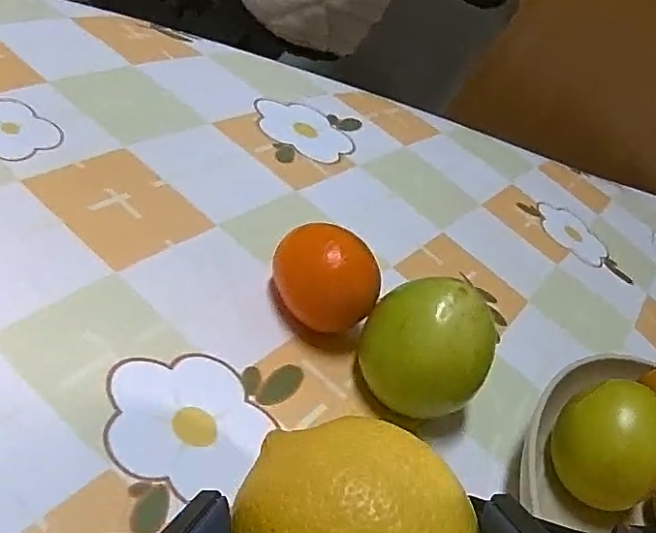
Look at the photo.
Measured point to point, the surface at (417, 410) and the surface at (222, 108) are 18.9 cm apart.
Between the surface at (596, 462) and the surface at (171, 477), the distance is 14.2 cm.
Seen from the camera, the surface at (353, 520) lies at a depth of 13.5 cm.
Comparing the surface at (222, 108) with the surface at (596, 462), the nearer to the camera is the surface at (596, 462).
In camera coordinates, the surface at (575, 444) has a depth of 23.7 cm.
The range from the camera to the surface at (215, 412) is 21.5 cm.
Between the surface at (417, 410) and the surface at (171, 477), the one that lies farther from the camera is the surface at (417, 410).
